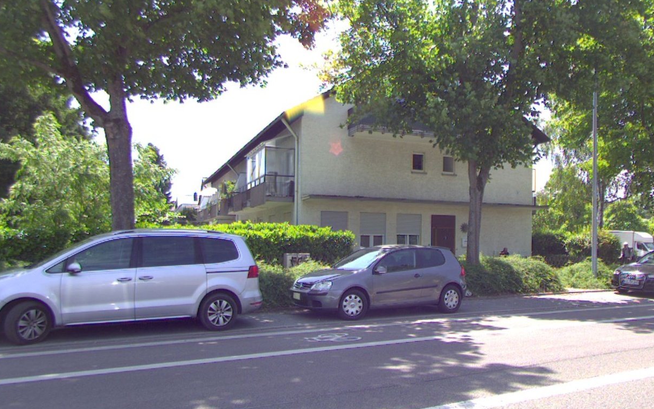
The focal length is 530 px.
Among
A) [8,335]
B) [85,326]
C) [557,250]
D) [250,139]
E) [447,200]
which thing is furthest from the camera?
[250,139]

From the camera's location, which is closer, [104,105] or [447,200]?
[104,105]

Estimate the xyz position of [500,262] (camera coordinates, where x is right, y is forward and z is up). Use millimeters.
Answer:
(5429, 16286, -1723)

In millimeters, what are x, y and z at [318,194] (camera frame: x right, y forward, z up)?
(-331, 21415, 387)

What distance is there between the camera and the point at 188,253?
30.3 ft

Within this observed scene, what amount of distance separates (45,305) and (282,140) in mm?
17538

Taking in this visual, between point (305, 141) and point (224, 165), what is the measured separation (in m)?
20.1

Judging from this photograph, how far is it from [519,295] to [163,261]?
1002 cm

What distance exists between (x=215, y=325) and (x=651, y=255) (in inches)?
629

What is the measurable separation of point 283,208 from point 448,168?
7982 mm

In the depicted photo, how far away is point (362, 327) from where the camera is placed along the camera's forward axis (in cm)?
903

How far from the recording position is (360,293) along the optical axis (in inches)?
419

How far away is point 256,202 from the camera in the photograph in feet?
88.1

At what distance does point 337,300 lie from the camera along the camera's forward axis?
34.1 ft

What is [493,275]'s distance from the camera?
15630mm

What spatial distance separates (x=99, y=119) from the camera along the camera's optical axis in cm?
1180

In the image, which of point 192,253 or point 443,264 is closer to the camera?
point 192,253

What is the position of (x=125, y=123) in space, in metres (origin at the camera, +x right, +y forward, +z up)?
(-4.78, 13.01, 1.83)

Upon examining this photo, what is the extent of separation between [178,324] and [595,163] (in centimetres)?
2058

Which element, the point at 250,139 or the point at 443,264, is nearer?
the point at 443,264

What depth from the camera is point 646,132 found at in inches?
788

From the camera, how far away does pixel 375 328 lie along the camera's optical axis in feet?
29.9

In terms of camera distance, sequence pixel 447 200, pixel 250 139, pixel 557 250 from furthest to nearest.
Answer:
pixel 250 139
pixel 557 250
pixel 447 200
